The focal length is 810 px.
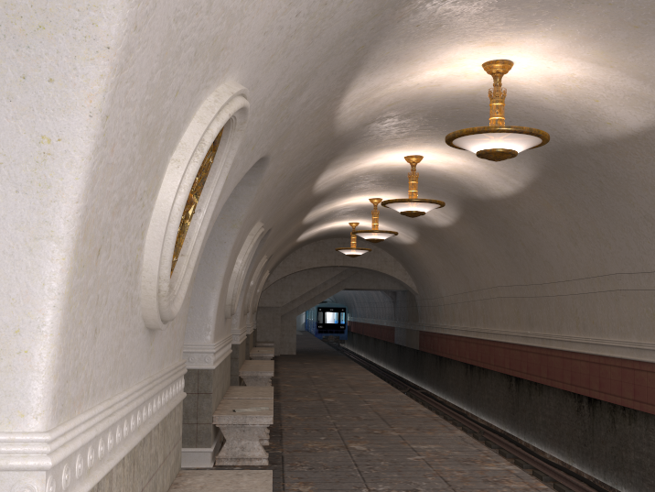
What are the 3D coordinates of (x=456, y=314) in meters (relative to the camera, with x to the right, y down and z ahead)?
(3.53, 1.88, 22.08)

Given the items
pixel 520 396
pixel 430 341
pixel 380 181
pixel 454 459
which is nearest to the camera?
pixel 454 459

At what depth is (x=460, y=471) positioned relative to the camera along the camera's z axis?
798 cm

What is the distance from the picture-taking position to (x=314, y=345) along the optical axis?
36.7m

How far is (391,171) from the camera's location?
1406 cm

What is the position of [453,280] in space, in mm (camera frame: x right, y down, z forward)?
(3339, 922, 21377)

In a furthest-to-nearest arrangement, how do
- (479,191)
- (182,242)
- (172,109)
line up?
1. (479,191)
2. (182,242)
3. (172,109)

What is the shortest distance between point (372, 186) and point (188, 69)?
42.0 feet

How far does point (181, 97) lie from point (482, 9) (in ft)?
13.0

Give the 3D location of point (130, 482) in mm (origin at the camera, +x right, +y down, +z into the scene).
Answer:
(-847, 1016, 3505)

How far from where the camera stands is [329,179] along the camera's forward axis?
12.8 metres

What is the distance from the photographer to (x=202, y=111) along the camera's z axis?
3462 millimetres

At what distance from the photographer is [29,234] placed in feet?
7.25

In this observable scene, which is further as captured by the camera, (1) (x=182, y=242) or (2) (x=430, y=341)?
(2) (x=430, y=341)

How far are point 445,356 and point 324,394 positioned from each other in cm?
894

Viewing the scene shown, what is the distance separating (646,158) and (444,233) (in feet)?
33.0

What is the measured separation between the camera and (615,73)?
7572 millimetres

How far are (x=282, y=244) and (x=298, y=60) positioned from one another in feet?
46.2

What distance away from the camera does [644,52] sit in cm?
695

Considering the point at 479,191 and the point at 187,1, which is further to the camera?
the point at 479,191

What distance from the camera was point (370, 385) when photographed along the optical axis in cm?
1735

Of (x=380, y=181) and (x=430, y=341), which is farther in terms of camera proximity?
(x=430, y=341)

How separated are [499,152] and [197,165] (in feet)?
15.8
